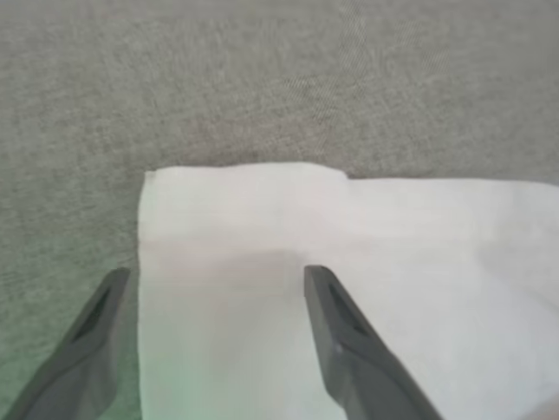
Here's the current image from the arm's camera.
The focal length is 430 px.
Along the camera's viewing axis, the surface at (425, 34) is 7 in out.
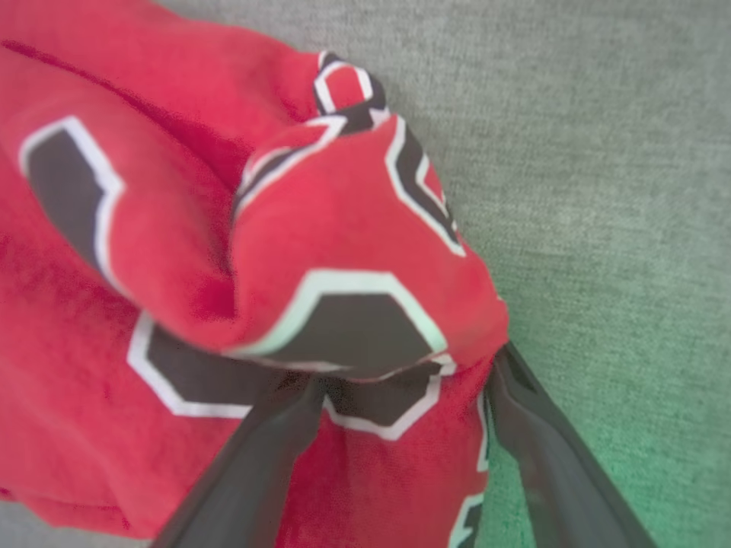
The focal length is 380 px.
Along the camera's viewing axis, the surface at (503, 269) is 3 in out.
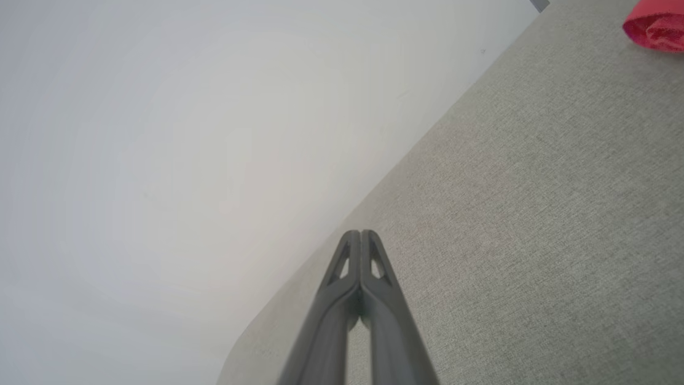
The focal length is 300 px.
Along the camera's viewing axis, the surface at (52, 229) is 29 in out.
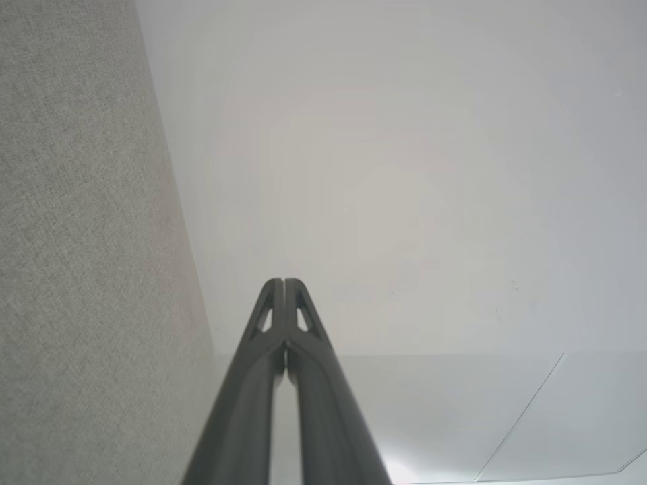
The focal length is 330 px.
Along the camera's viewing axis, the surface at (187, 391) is 15 in out.
